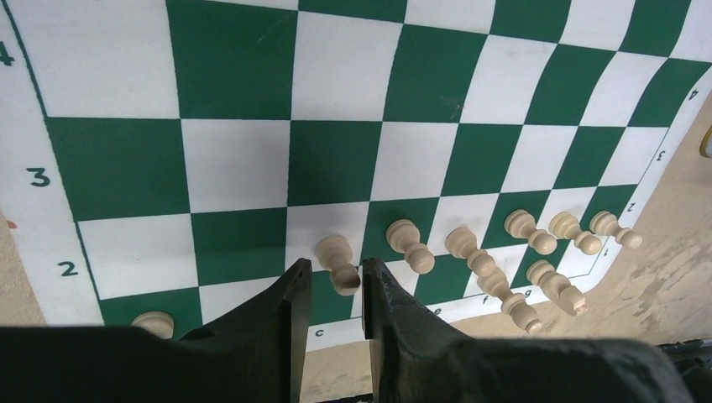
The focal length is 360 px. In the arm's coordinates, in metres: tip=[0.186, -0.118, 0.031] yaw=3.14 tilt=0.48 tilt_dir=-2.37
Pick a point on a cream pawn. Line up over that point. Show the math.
Cream pawn: at (338, 262)
Going straight down, the gripper lands at: (331, 245)
Error right in the image ≈ 0.002 m
Error up in the image ≈ -0.005 m
Image right, in the arm's axes = (cos(yaw), sin(yaw)) = (cos(3.14), sin(3.14)) = (-1.000, 0.002)
Image up, in the arm's axes = (-sin(yaw), cos(yaw)) = (-0.002, -1.000)
Move = error right × image right + error up × image up = 0.002 × (-1.000, 0.002) + (-0.005) × (-0.002, -1.000) = (-0.002, 0.005) m
Target = tip + move = (0.186, -0.118) + (-0.002, 0.005) = (0.184, -0.113) m
Distance to move = √((-0.002)² + 0.005²) = 0.005 m
Lined up before the move (within 0.02 m)? 0.005 < 0.02, so yes
